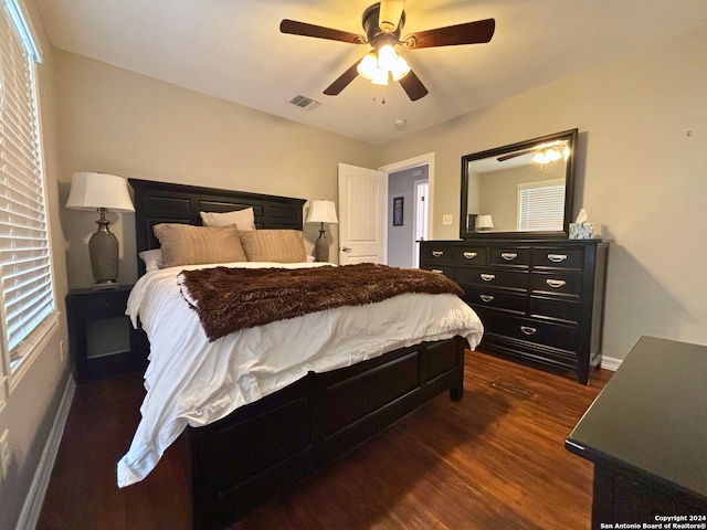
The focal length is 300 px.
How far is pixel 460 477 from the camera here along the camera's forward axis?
135 centimetres

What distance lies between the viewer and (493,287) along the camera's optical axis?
2760mm

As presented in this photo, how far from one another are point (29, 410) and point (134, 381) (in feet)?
3.86

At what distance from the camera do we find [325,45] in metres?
2.20

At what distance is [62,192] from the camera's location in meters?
2.30

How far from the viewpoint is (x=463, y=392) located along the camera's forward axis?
210 cm

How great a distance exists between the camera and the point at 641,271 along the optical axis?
91.7 inches

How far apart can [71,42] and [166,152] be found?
35.4 inches

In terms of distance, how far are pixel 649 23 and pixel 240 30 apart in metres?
2.76

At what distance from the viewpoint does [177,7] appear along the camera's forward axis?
185 cm

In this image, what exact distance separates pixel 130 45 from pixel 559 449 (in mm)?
3826

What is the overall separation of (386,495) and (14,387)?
4.78 feet

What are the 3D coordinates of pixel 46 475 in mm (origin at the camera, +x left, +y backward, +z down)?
(1352, -1310, 928)

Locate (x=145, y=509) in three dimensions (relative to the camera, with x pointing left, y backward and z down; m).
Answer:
(0.83, -1.18, 0.98)

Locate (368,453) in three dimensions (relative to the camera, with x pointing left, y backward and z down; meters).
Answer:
(-0.08, -1.50, 0.95)

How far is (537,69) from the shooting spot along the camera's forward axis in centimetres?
249

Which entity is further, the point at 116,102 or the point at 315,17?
the point at 116,102

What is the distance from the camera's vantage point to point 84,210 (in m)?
2.35

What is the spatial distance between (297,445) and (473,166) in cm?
316

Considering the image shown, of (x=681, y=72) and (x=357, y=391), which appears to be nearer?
(x=357, y=391)

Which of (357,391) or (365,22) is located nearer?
(357,391)

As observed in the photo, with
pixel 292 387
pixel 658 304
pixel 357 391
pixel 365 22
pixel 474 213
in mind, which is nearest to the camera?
pixel 292 387

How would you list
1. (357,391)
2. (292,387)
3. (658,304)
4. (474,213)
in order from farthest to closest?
(474,213) > (658,304) > (357,391) > (292,387)
